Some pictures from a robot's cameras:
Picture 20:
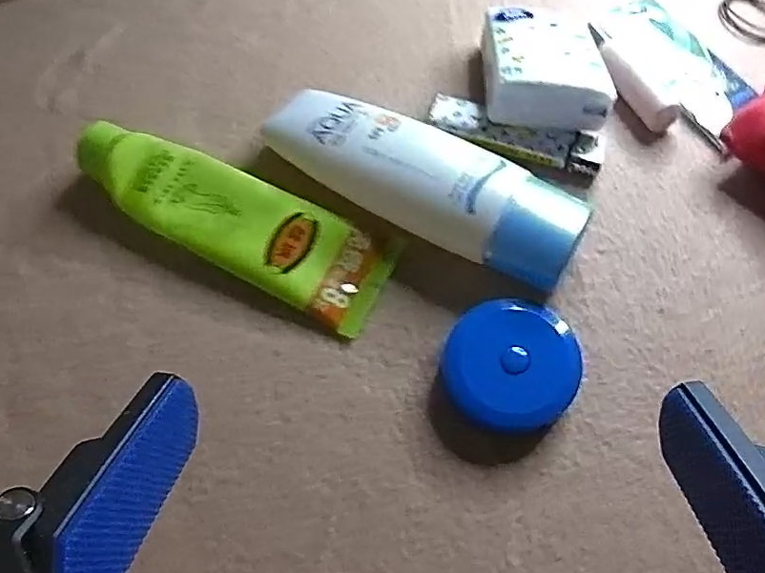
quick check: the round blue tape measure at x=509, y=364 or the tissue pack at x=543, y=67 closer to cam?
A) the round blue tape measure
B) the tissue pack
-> A)
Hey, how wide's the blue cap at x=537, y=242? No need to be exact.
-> 3 cm
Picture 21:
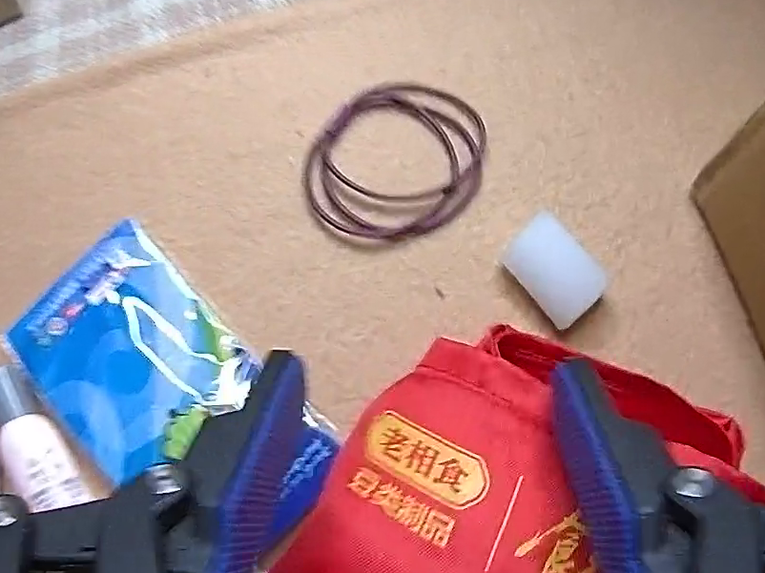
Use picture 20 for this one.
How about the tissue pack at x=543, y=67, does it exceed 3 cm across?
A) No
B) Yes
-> B)
